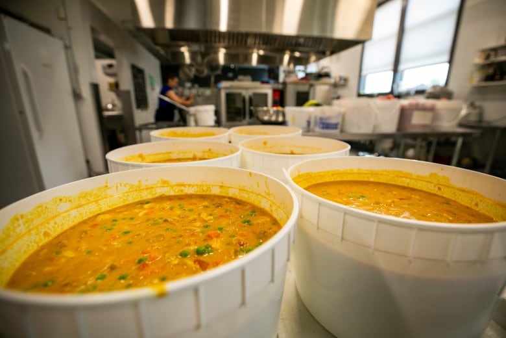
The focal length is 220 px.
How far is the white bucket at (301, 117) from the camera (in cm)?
255.9
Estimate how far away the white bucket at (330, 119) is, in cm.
233.4
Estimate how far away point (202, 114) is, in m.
2.793
